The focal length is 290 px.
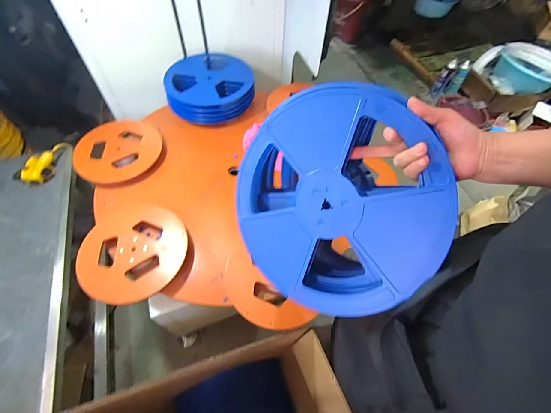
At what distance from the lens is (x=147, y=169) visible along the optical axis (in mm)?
928

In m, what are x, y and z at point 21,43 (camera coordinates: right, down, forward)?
(-1.225, -0.785, 1.388)

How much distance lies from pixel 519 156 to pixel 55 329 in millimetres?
1026

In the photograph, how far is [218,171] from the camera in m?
0.963

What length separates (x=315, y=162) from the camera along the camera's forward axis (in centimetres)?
42.8

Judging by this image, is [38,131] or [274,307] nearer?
[274,307]

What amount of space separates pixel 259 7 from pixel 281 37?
17.8cm

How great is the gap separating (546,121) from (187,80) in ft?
6.946

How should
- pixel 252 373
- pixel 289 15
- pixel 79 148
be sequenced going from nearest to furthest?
pixel 252 373
pixel 79 148
pixel 289 15

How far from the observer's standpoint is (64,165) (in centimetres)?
104.2

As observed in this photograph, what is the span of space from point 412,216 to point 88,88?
1.972m

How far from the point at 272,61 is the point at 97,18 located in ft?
2.303

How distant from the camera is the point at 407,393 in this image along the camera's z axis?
1.101 ft

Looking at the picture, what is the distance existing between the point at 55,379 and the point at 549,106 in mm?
2648

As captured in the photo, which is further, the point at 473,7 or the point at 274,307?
the point at 473,7

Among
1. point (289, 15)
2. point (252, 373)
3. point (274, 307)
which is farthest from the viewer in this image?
point (289, 15)

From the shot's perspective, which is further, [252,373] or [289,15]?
[289,15]

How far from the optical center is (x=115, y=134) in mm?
990

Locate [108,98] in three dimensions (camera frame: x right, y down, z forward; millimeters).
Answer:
(-712, -460, 1229)

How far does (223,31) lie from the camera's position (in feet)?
3.811

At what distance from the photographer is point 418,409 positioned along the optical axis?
1.078ft

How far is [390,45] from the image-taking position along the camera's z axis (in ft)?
7.531

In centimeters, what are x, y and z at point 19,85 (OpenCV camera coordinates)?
(-138.1, -65.4, 155.7)
